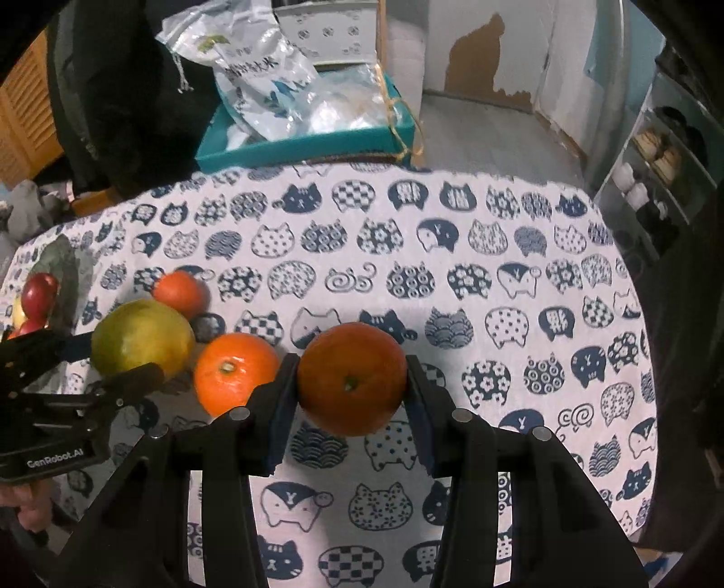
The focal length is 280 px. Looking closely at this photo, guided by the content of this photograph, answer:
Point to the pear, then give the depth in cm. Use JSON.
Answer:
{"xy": [140, 337], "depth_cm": 13.2}

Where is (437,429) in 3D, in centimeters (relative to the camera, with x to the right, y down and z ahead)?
(2.5, 3.9, 7.1)

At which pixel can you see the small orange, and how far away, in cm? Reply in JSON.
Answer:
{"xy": [179, 292], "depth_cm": 19.1}

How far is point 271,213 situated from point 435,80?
4.771 feet

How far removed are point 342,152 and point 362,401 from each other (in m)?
0.39

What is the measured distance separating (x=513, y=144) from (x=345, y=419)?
1342 mm

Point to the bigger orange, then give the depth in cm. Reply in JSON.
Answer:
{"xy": [235, 371], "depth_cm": 14.9}

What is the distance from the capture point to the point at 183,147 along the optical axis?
1.670ft

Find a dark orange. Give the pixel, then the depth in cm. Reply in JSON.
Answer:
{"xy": [353, 378], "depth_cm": 8.9}

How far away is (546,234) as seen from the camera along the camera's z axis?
235mm

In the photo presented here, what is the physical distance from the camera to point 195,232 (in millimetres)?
258

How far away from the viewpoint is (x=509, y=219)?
0.24 metres

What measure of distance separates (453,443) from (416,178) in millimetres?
248

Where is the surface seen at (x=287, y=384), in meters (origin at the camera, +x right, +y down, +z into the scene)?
(-0.022, 0.033, 0.094)

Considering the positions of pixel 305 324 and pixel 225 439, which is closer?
pixel 225 439

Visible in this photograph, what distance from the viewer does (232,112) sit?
1.275 feet

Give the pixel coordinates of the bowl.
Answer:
(64, 267)

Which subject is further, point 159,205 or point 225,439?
point 159,205

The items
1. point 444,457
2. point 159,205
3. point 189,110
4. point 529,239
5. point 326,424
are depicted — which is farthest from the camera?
point 189,110

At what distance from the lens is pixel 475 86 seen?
110.0 centimetres

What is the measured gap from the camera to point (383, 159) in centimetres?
40.0

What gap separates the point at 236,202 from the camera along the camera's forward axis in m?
0.26
